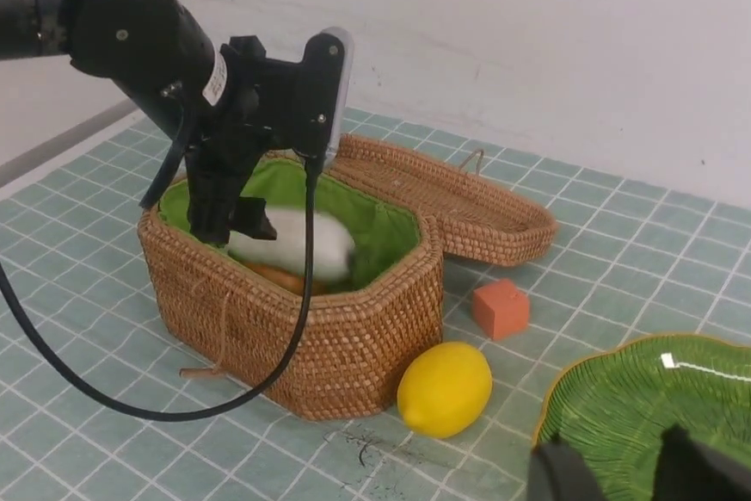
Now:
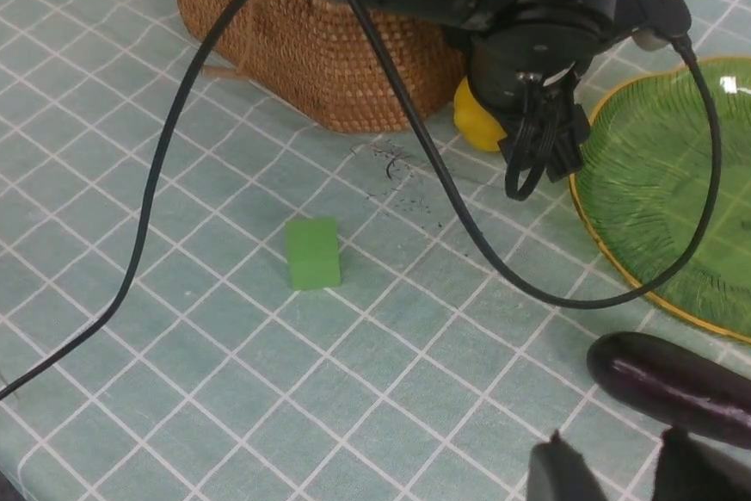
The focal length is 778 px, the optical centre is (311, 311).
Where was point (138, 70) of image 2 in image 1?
[122, 371]
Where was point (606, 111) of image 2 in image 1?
[560, 389]
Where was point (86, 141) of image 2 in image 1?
[69, 446]
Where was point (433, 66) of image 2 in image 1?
[392, 359]
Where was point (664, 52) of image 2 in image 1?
[608, 327]
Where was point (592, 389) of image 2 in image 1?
out of view
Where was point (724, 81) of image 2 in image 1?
[665, 357]
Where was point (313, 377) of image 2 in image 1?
out of view
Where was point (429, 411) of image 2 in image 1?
out of view
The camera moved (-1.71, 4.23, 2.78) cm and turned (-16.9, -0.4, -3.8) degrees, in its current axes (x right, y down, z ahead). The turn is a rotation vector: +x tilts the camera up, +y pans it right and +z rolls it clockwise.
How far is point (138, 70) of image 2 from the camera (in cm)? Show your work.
Same point in image 1: (122, 371)
Lens distortion: small
Corrected for the turn = (122, 371) rotated by (16.9, 0.4, 3.8) degrees = (128, 126)
Shift in y = 126 − 70 = 56 px
Pixels from centre = 126 − 311 = -185 px
Depth = (focal length × move down − pixels from centre × move ahead) / shift = (778 × 4.23 − (-185) × 2.78) / 56 = (3290.94 − (-514.3)) / 56 = 3805.24 / 56 = 68.0 cm
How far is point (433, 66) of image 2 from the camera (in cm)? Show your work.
Same point in image 1: (392, 359)
Lens distortion: small
Corrected for the turn = (392, 359) rotated by (16.9, 0.4, 3.8) degrees = (404, 132)
Shift in y = 132 − 66 = 66 px
Pixels from centre = 132 − 311 = -179 px
Depth = (focal length × move down − pixels from centre × move ahead) / shift = (778 × 4.23 − (-179) × 2.78) / 66 = (3290.94 − (-497.62)) / 66 = 3788.56 / 66 = 57.4 cm
